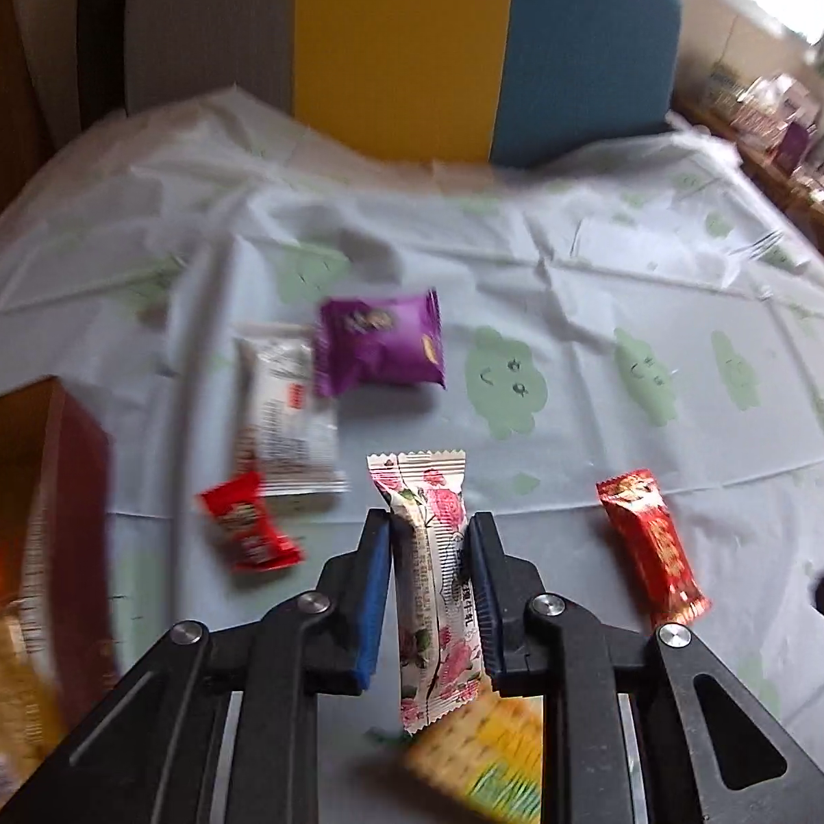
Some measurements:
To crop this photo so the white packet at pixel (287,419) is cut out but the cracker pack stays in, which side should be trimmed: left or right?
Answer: left
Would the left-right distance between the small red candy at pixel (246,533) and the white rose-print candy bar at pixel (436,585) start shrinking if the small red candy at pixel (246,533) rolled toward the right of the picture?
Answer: yes
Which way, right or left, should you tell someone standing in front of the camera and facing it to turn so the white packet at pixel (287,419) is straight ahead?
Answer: right
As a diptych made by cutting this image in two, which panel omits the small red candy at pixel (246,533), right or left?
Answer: right
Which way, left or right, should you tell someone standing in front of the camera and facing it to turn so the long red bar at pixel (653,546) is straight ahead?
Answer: left
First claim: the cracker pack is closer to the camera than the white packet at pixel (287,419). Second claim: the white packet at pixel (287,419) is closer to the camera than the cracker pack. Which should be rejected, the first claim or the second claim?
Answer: the second claim
